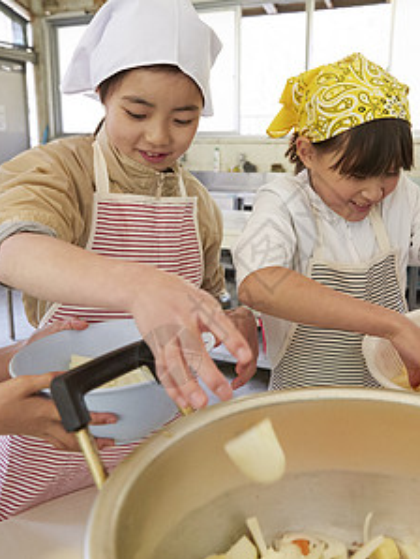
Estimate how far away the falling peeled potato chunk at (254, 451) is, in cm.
52.1
